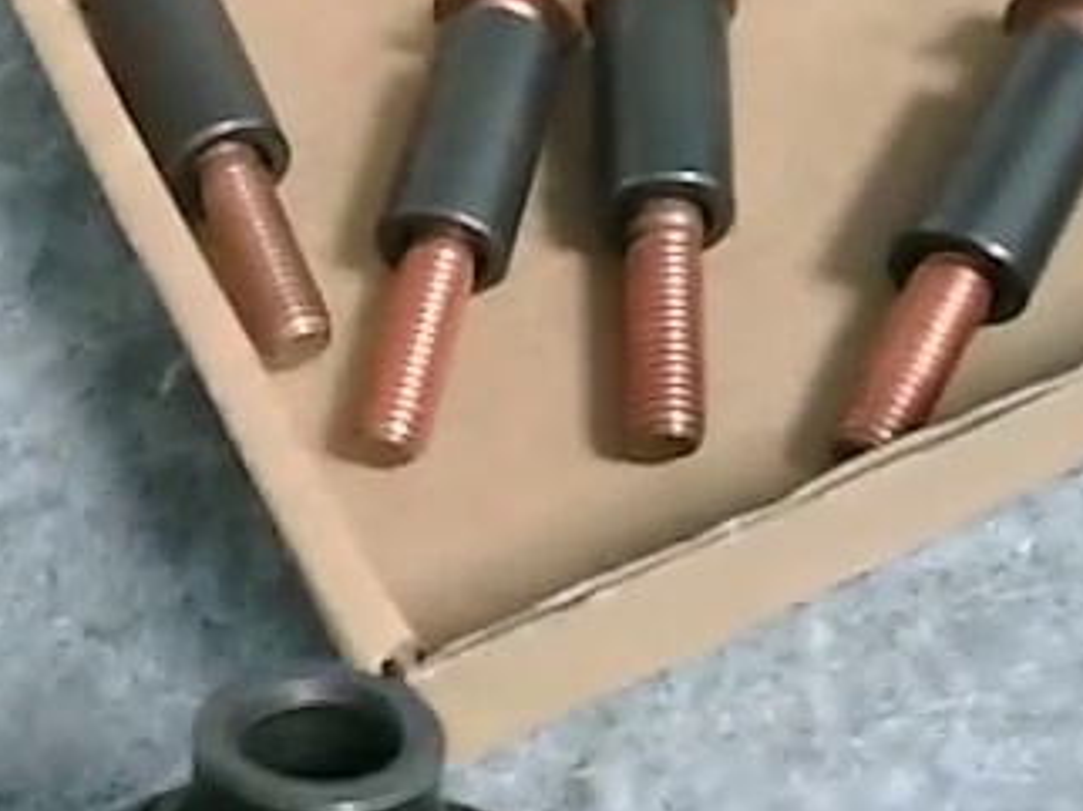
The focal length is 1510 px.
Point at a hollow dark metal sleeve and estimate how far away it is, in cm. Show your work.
Location: (469, 159)
Opposite edges: (416, 124), (535, 161)
Apparent size = √((535 - 416)² + (161 - 124)²) = 125 px
Real size ≈ 1.5 cm
Depth = focal length · real size / apparent size = 1510 · 1.5 / 125 = 18.1 cm
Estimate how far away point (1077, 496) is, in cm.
17.5
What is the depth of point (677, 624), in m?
0.157
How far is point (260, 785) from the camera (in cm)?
10.8
